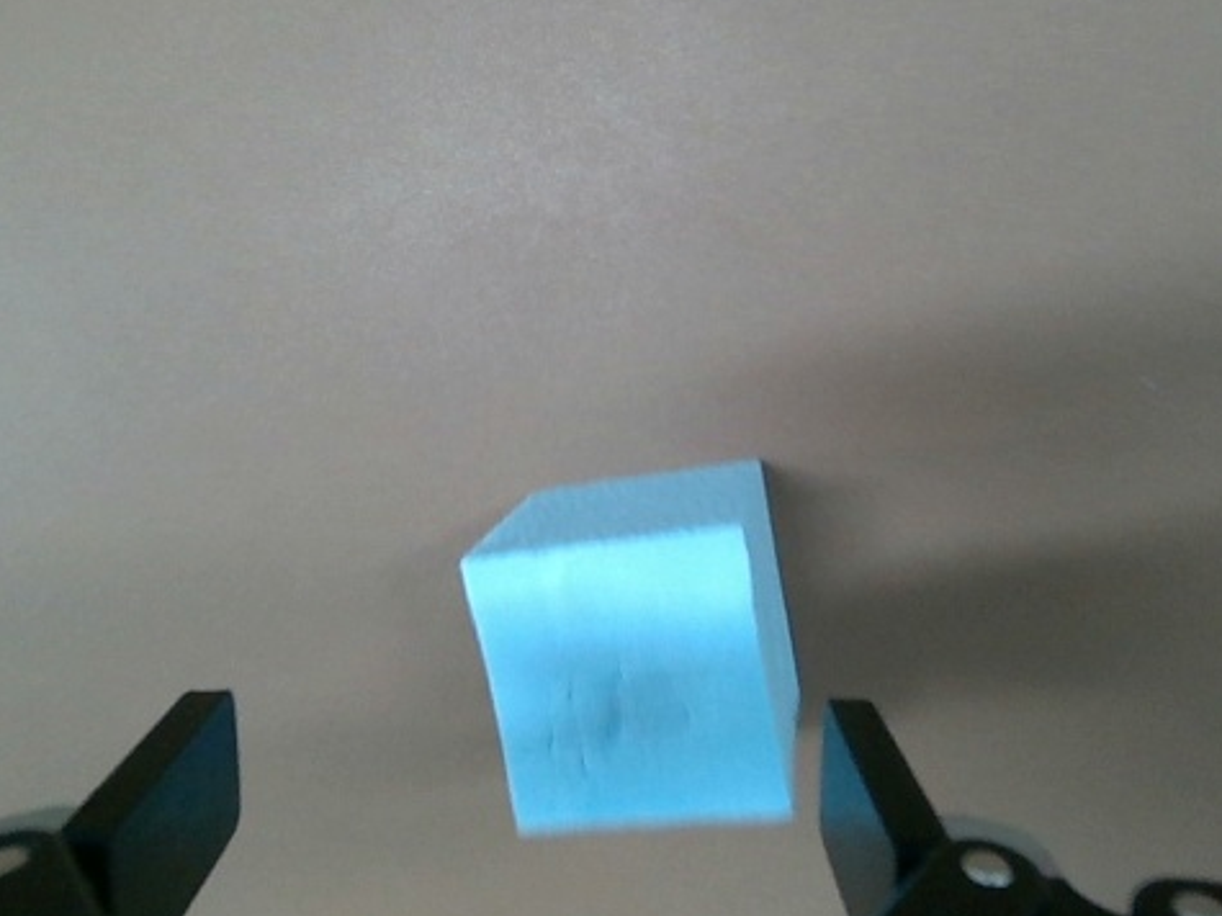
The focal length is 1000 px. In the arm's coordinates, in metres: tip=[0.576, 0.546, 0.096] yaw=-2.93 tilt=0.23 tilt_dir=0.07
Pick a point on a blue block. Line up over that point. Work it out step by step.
Blue block: pixel (629, 608)
Spot straight below the gripper: (573, 664)
Gap right in the picture ≈ 0.011 m
Gap up in the picture ≈ 0.011 m
Picture right, in the arm's axes = (cos(yaw), sin(yaw)) = (cos(-2.93), sin(-2.93)) = (-0.978, -0.210)
Picture up, in the arm's axes = (-sin(yaw), cos(yaw)) = (0.210, -0.978)
Move = gap right × picture right + gap up × picture up = 0.011 × (-0.978, -0.210) + 0.011 × (0.210, -0.978) = (-0.008, -0.013) m
Target = tip + move = (0.576, 0.546) + (-0.008, -0.013) = (0.568, 0.533) m
Length of the move = √((-0.008)² + (-0.013)²) = 0.015 m
Lined up already (within 0.02 m)? 0.015 < 0.02, so yes
